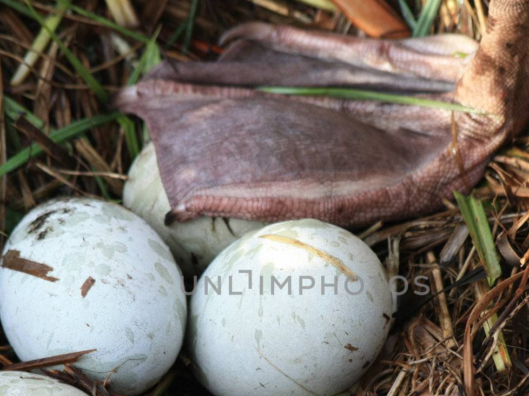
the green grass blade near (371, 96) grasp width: 0.4 cm
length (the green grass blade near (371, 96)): 9.4 cm
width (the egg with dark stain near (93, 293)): 6.1 cm
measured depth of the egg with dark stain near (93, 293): 32.3 cm
